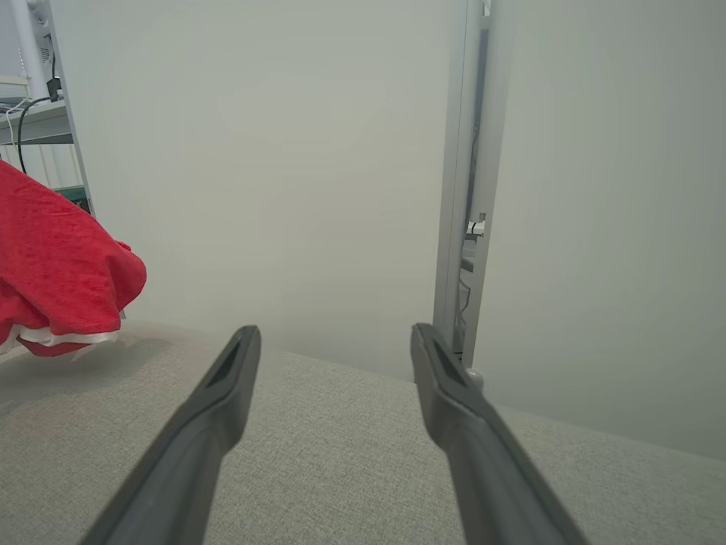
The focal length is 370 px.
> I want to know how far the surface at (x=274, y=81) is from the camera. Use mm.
642 millimetres
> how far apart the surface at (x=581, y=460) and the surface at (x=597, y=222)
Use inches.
13.2 inches
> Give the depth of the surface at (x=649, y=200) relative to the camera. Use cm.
47.5 centimetres
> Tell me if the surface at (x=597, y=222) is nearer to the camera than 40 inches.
Yes
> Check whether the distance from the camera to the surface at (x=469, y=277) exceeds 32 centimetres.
Yes
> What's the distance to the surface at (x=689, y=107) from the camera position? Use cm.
44.0 centimetres
